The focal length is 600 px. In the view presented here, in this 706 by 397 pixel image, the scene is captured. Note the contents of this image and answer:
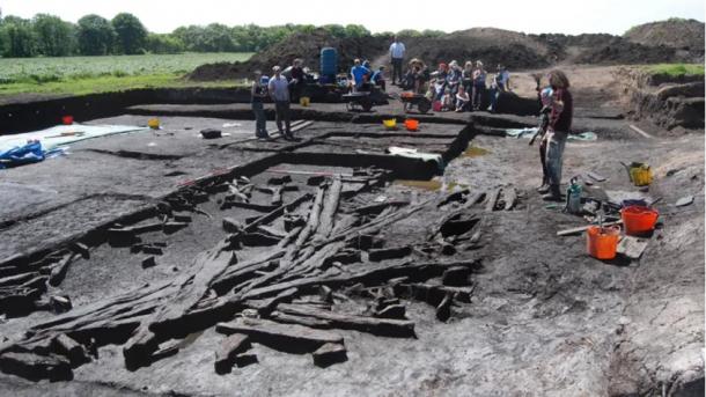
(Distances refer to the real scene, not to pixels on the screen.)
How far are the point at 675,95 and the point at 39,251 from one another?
1616 cm

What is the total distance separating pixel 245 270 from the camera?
730 centimetres

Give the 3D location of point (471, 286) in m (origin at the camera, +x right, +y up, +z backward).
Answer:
(1.37, -1.02, -6.94)

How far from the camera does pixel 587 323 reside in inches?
237

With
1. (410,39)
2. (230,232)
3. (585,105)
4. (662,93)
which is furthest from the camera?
(410,39)

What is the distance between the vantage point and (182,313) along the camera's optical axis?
243 inches

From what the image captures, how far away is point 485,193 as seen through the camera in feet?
35.1

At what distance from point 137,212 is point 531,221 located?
635 centimetres

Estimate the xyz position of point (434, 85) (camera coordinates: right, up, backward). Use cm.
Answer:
(289, 402, -2125)

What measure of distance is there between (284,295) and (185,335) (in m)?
1.11

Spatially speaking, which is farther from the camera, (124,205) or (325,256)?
(124,205)

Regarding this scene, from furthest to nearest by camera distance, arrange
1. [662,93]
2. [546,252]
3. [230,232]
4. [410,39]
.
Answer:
1. [410,39]
2. [662,93]
3. [230,232]
4. [546,252]

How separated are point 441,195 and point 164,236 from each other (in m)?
4.74

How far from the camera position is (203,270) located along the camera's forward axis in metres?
7.34

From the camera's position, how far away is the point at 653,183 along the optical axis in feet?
36.6

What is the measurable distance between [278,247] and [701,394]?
216 inches

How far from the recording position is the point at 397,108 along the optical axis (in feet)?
66.4

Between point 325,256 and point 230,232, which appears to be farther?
point 230,232

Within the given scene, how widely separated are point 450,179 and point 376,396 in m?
8.32

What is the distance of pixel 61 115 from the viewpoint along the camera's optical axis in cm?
2047

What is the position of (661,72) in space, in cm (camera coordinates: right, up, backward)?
(1005, 411, -1953)

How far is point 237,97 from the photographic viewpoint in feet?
79.4

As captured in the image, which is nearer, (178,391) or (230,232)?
(178,391)
